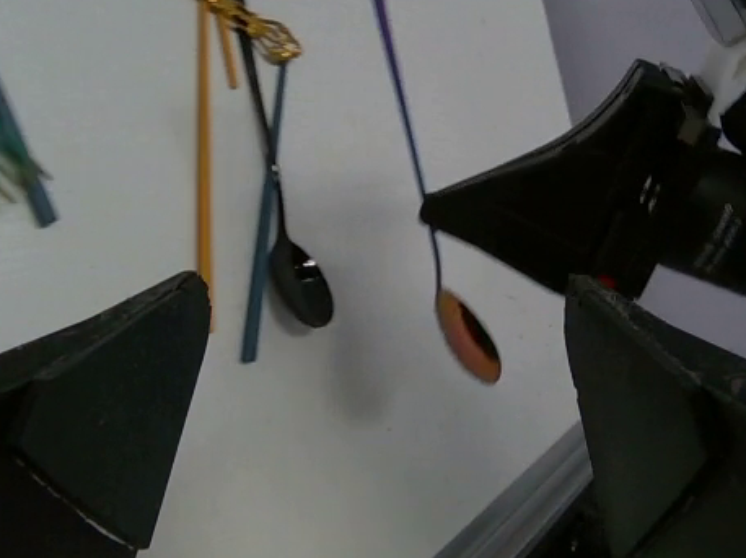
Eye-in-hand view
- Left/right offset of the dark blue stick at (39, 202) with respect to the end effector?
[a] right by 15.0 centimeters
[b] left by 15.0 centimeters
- [b]
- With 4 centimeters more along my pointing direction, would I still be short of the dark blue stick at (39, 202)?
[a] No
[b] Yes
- [b]
